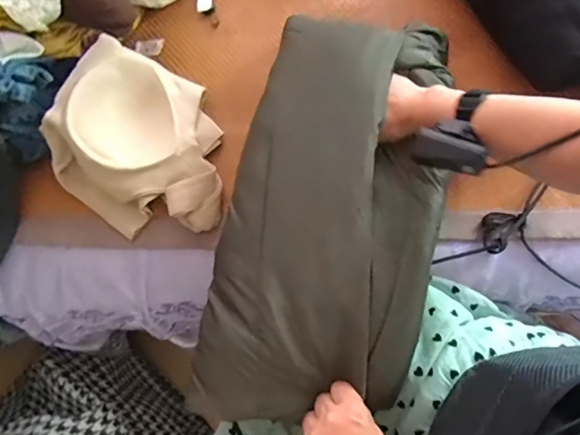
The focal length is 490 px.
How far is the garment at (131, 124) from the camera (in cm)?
60.5
